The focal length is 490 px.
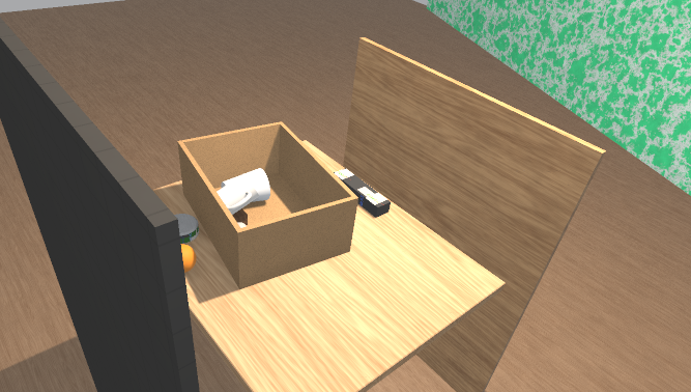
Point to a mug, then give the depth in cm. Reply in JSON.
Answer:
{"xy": [237, 194], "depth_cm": 120.3}

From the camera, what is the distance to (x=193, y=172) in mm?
1204

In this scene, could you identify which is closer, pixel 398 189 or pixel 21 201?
pixel 398 189

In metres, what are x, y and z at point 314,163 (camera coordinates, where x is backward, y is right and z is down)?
(-1.276, -0.081, -0.084)

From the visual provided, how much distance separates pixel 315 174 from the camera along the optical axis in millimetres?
1286

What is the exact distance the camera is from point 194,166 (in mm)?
1181

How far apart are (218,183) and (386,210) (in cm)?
48.6

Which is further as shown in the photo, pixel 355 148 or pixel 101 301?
pixel 355 148

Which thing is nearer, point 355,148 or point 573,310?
point 355,148

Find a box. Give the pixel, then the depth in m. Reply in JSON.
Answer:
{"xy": [365, 193], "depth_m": 1.401}

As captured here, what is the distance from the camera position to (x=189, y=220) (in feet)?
4.020

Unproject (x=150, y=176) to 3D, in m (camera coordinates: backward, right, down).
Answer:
(-2.713, -1.083, -0.107)

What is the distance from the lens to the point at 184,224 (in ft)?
3.972

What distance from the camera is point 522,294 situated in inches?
57.28

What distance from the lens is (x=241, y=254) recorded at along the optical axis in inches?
41.17

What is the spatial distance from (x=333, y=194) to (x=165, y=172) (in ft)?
5.989

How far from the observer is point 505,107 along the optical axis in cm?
130.7

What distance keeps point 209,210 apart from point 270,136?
33.9 cm

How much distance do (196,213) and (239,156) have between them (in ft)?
0.683
